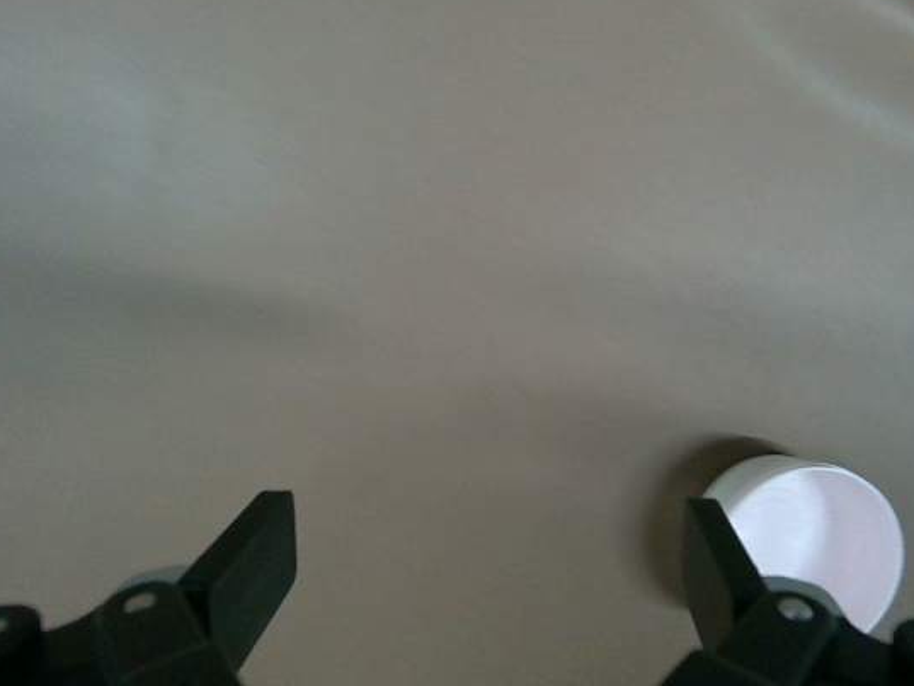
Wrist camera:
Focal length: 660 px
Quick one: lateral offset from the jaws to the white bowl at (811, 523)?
0.174 meters to the right.
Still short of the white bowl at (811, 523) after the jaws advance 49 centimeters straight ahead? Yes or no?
No.
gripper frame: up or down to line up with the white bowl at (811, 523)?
Down.
